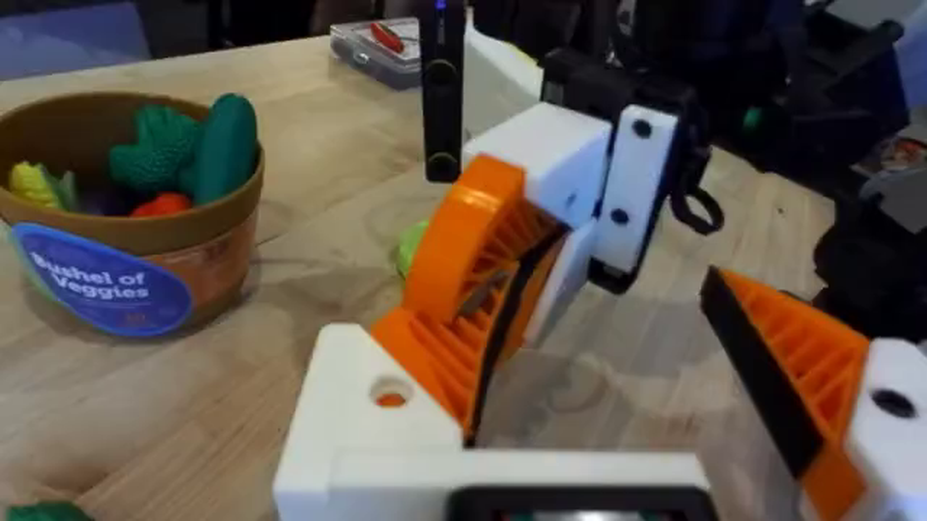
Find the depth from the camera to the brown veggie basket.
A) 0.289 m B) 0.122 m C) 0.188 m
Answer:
A
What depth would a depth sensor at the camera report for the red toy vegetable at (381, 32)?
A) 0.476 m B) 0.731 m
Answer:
B
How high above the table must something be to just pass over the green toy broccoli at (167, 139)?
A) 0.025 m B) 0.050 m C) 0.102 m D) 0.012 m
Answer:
C
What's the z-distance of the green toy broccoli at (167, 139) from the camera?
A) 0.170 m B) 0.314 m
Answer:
B
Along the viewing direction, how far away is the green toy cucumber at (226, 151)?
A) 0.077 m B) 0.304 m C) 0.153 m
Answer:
B
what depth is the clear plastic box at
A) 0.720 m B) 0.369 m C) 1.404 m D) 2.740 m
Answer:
A
